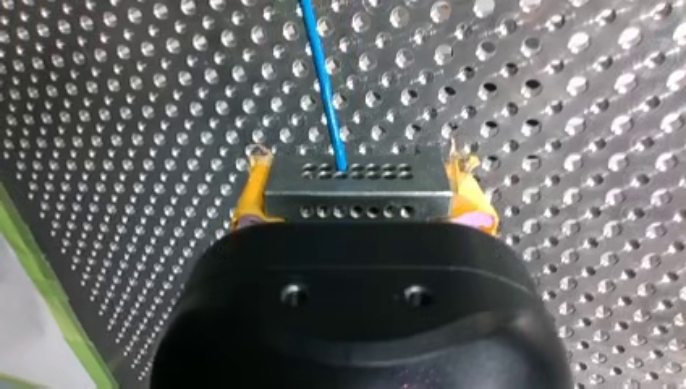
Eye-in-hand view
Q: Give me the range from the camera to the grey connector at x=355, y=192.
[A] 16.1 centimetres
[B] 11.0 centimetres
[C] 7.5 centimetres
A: B
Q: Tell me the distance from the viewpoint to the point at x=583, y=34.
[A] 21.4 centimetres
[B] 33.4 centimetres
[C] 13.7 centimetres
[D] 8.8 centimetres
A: A
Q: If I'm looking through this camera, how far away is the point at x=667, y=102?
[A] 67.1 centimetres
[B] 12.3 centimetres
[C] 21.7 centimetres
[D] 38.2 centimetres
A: C
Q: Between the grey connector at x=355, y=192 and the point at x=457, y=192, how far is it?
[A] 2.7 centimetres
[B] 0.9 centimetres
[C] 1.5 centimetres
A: A
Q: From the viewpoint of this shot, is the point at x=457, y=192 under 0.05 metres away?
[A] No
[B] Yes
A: A
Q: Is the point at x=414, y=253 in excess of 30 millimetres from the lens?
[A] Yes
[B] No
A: A
